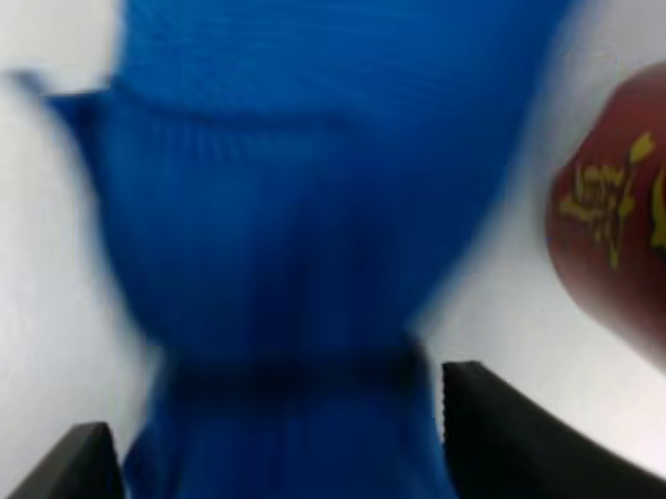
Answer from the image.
- Report the depth value at pixel (7, 383). Round it.
- 7 in
- In this picture, how far from the camera is pixel (45, 426)? Round it.
- 7 in
- How far is pixel (491, 327) to pixel (7, 383)? Round it.
- 5 in
- how far away is pixel (178, 58) from the camera in this shot
Round it.
- 6 in
- What's the z-distance of pixel (481, 341) from the camera? Round it.
- 7 in
